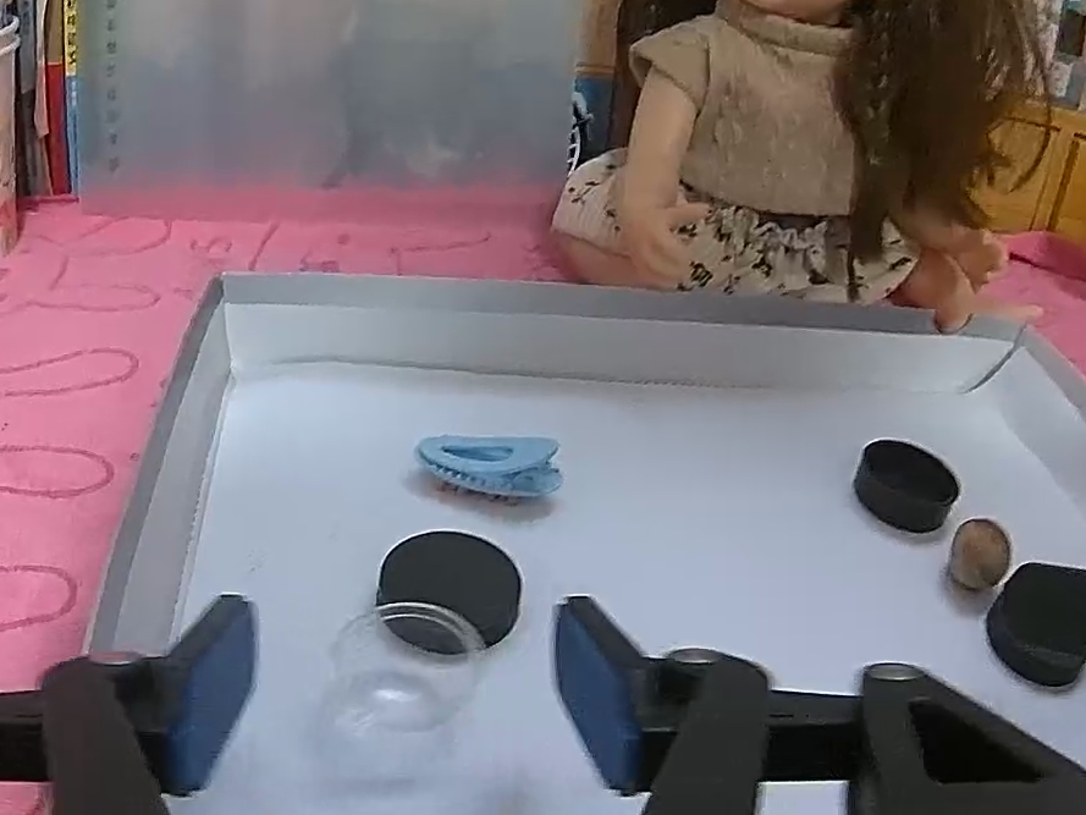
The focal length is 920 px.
Edge to edge, the black lid at 451,588 spans 3.3 cm.
The nut at 977,555 and the tray at 171,456 sit about 21.6 cm from each other.
In this photo, of the blue clip at 489,466 and the black lid at 451,588, the one closer to the camera is the black lid.
Along the camera's viewing axis, the tray at 171,456 is 21.5 cm out.
A string stretched from the blue clip at 489,466 to the black cup at 907,485 would measure 12.7 cm.
